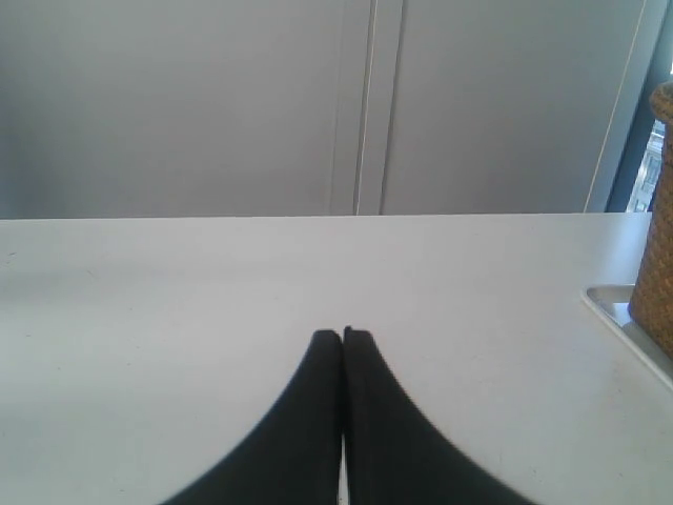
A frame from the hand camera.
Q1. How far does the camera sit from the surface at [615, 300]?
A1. 578 millimeters

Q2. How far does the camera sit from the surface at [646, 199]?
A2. 1225 millimeters

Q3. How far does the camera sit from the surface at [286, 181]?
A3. 1116 millimeters

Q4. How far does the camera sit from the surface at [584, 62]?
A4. 1099 millimeters

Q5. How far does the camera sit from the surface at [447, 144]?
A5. 1129 millimeters

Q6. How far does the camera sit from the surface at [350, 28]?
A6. 1003 millimeters

